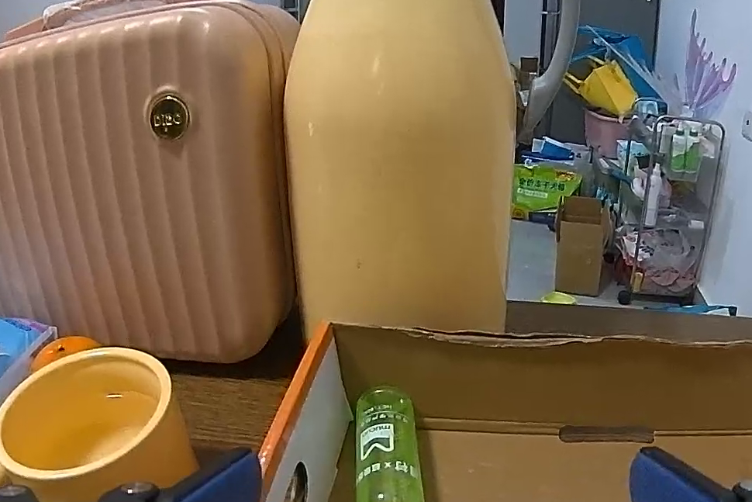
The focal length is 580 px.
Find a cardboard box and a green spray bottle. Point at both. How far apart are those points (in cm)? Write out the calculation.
Cardboard box: pixel (605, 354), depth ≈ 30.5 cm
Green spray bottle: pixel (390, 476), depth ≈ 26.1 cm
Gap across the image ≈ 12.4 cm
Depth gap = 30.5 - 26.1 = 4.4 cm
Distance = √(gap across the image² + depth gap²) = √(12.4² + 4.4²) = 13.2 cm
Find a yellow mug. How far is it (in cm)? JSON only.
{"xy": [86, 444], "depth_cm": 26.1}
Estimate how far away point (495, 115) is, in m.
0.308
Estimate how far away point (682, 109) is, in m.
2.050
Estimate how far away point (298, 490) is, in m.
0.249
